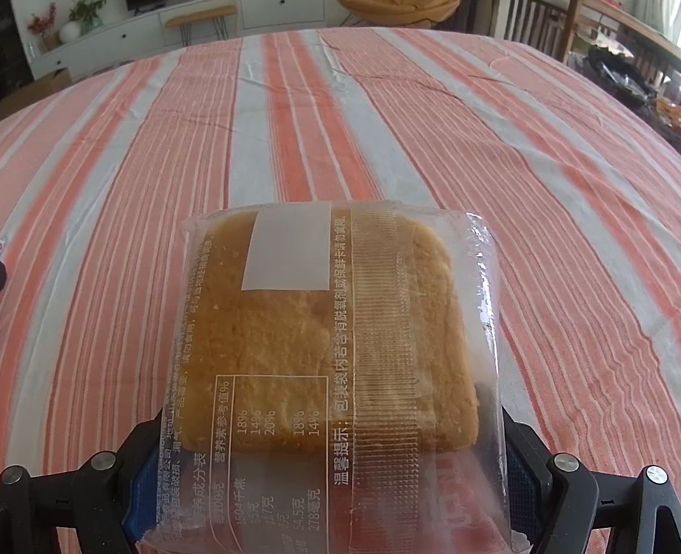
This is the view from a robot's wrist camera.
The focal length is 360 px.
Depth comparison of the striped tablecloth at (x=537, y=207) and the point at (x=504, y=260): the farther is the striped tablecloth at (x=537, y=207).
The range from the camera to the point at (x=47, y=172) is 22 centimeters.
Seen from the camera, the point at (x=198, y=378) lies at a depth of 7 centimeters.
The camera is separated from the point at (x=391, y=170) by 20 centimeters.
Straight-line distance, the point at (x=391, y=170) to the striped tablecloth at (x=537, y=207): 9 centimeters.
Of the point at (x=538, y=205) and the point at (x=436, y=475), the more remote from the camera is the point at (x=538, y=205).
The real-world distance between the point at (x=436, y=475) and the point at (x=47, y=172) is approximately 33 centimeters.
